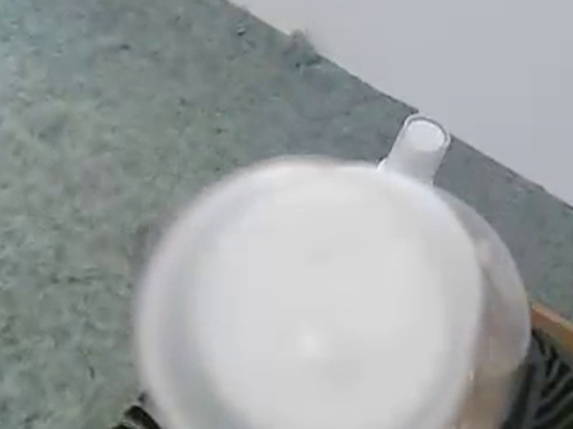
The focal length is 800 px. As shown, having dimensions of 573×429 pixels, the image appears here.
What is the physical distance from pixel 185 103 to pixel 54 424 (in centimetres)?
23.1

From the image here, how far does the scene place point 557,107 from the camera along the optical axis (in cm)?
47.7

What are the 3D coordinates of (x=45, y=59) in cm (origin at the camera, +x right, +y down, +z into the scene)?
(-15.0, -9.8, 52.9)

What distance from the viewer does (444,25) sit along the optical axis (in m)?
0.502

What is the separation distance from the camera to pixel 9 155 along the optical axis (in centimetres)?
46.0

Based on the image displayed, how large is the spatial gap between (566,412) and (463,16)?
424mm

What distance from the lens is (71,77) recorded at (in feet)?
1.705

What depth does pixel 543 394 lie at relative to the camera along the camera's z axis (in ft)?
0.340

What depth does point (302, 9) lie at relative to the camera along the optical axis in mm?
572

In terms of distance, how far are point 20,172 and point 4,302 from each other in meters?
0.091

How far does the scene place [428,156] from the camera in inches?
11.55

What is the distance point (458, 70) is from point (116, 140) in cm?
21.7

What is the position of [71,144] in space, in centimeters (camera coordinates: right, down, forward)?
(-11.9, -4.0, 47.2)

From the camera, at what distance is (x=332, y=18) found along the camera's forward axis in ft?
1.829

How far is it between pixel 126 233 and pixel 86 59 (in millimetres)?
162

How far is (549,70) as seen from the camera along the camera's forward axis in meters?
0.469

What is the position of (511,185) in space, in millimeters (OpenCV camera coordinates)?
(145, -19, 502)

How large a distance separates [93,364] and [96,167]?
0.438 feet
